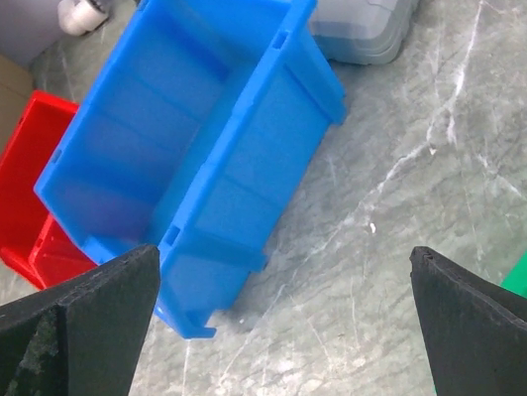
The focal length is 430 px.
Would you be wrong to say the glossy red plastic bin at pixel (24, 235) is in neither the centre nor the right of the picture?
No
Which half of the photo should I crop off to remove the part of the glossy red plastic bin at pixel (24, 235), right or left?
Left
